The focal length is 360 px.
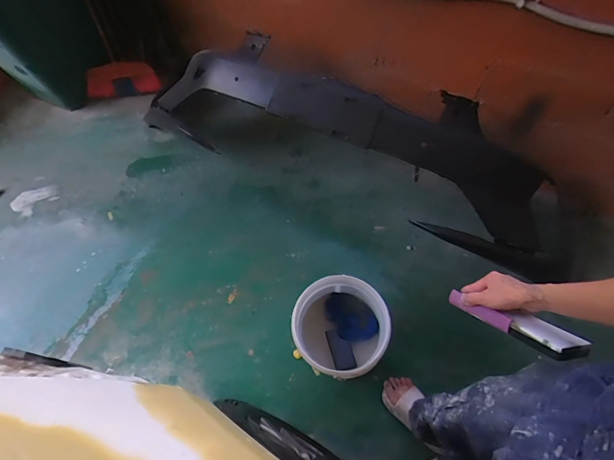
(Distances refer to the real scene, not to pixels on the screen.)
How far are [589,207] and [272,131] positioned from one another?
1346 millimetres

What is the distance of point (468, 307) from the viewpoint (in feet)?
2.29

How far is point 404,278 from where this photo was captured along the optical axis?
1425 mm

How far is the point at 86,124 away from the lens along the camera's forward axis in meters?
1.83

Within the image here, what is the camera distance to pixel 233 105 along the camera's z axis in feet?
5.32

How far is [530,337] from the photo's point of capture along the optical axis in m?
0.58

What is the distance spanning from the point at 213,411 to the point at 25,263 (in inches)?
53.19

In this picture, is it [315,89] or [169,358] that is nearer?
[315,89]

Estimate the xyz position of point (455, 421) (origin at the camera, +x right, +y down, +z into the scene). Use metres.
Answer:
(0.313, 0.403, 0.762)

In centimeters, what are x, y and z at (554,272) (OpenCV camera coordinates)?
(84.1, 14.4, 123.2)

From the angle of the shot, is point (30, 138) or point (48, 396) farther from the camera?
point (30, 138)

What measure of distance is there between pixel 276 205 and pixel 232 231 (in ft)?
0.74

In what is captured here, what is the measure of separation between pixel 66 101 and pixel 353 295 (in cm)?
169.2

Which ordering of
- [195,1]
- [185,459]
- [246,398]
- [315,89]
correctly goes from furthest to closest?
1. [195,1]
2. [246,398]
3. [315,89]
4. [185,459]

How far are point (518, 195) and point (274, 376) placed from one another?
1157 millimetres

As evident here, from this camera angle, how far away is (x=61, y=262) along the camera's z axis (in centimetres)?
155.5

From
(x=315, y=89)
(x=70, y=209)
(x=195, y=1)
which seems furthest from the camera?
(x=70, y=209)

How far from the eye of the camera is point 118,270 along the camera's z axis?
1.54m

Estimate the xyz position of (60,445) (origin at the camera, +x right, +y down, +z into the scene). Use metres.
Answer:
(-0.304, 0.266, 0.447)

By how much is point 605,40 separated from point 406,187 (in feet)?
2.58

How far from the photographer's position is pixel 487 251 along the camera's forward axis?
1.20 m

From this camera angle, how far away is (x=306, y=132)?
1596 millimetres
